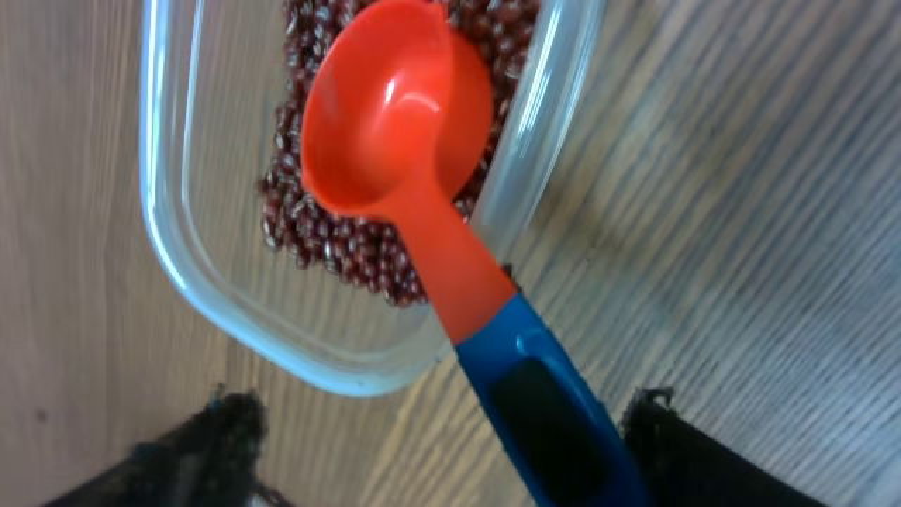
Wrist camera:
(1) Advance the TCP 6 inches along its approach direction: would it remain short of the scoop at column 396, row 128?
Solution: no
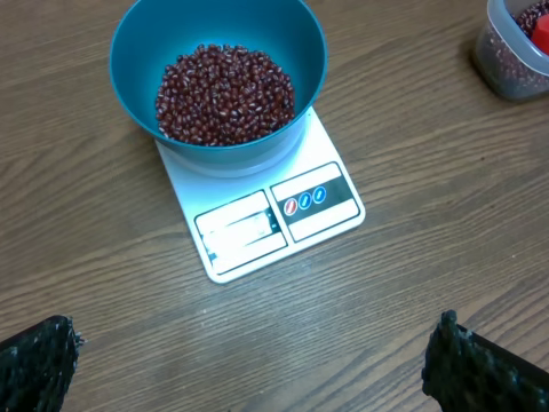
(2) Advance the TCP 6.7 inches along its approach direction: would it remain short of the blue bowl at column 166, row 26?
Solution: yes
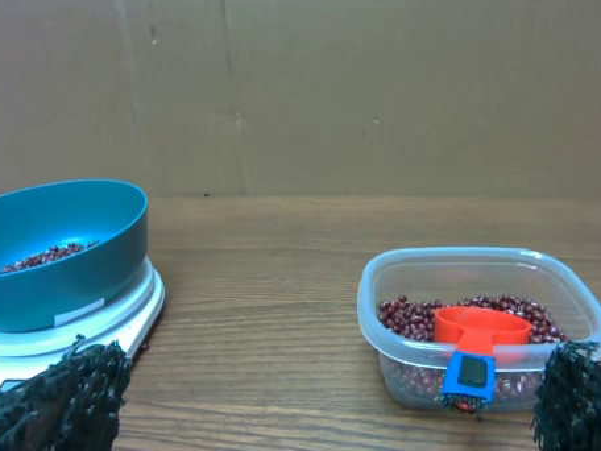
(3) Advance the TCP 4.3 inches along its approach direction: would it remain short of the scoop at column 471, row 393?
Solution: no
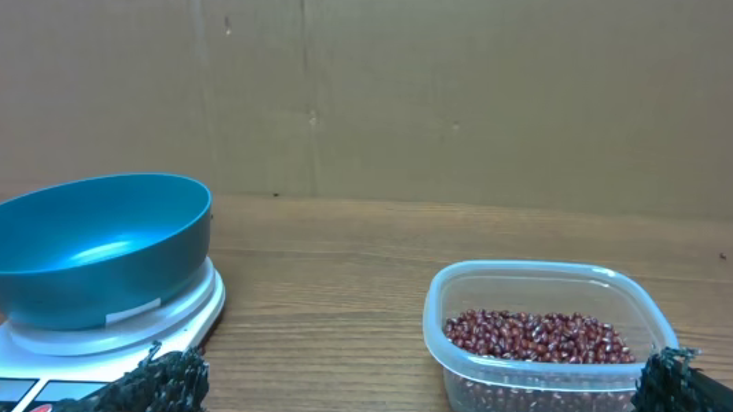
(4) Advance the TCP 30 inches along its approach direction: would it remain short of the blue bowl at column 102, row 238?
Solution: no
